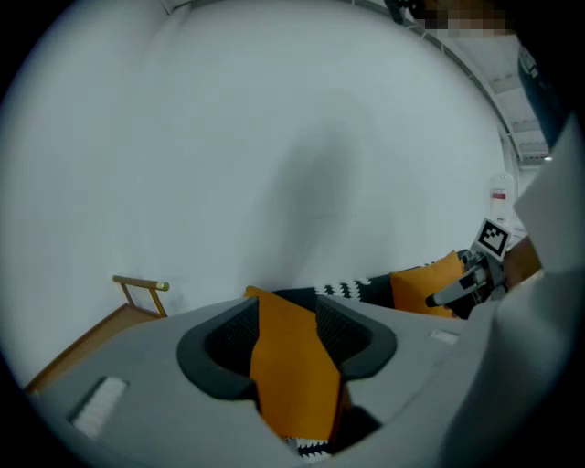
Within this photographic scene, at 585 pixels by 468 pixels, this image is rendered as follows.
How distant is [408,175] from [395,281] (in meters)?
0.469

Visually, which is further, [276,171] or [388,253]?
[388,253]

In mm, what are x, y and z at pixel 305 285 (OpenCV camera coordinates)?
(65, 218, 542)

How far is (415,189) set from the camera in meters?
0.503

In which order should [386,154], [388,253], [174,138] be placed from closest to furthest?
1. [174,138]
2. [386,154]
3. [388,253]

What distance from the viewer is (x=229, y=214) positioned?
465mm

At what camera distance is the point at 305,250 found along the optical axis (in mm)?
514

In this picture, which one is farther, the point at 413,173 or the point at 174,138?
the point at 413,173

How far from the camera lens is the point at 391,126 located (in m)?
0.438

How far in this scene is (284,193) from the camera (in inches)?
18.39

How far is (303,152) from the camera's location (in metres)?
0.443

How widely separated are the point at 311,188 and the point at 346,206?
15.1 centimetres

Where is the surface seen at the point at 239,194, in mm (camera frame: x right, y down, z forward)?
(-173, -133, 454)

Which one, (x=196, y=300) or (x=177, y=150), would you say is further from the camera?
(x=196, y=300)

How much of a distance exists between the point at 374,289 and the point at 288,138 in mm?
680

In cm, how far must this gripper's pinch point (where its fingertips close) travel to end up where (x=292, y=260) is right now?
41.0

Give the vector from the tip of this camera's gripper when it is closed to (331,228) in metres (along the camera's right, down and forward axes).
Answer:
(0.148, -0.067, 0.395)

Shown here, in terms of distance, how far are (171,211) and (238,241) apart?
298 millimetres

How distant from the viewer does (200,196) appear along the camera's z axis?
440 mm

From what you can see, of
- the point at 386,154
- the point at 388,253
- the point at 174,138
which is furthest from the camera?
the point at 388,253

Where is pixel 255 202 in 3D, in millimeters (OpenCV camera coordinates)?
(-119, -105, 465)

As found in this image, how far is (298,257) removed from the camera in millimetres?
516

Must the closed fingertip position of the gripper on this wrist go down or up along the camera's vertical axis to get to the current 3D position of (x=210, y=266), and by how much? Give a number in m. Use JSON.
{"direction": "down", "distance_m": 0.081}

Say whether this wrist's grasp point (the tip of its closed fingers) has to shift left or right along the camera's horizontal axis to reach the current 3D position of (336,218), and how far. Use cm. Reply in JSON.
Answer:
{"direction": "right", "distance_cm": 16.8}

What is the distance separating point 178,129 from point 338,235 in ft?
2.487

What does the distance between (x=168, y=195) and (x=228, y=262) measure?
0.359 metres

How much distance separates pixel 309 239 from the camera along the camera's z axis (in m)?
0.506
